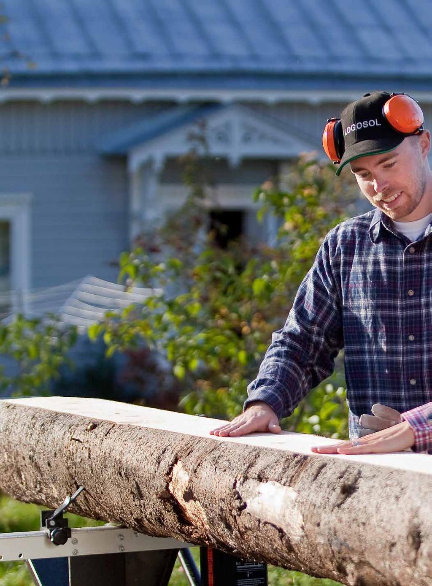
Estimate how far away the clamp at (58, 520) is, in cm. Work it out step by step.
Endpoints: (80, 486), (63, 545)
Actual size ≈ 19.0 cm
Size in pixels = √((80 - 63)² + (545 - 486)²) = 61 px
Focal length ≈ 1800 px
Depth = focal length · actual size / size in pixels = 1800 · 19.0 / 61 = 560.7 cm
